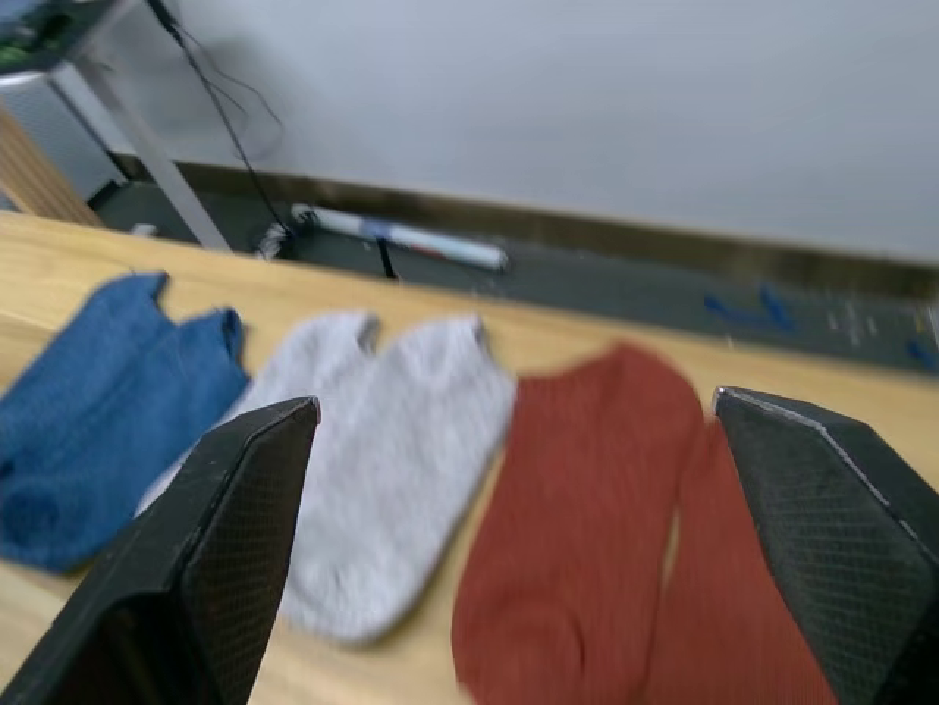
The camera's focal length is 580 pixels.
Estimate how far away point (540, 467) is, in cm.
27.9
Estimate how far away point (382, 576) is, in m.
0.25
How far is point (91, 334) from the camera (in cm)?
39.2
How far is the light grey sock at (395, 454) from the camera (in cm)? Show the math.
Actual size ~ 17.6 cm
Edges: (311, 629), (462, 317)
Apparent size = sqrt((462 - 311)**2 + (629 - 317)**2) = 347 px
Depth = focal length * actual size / apparent size = 580 * 17.6 / 347 = 29.4 cm
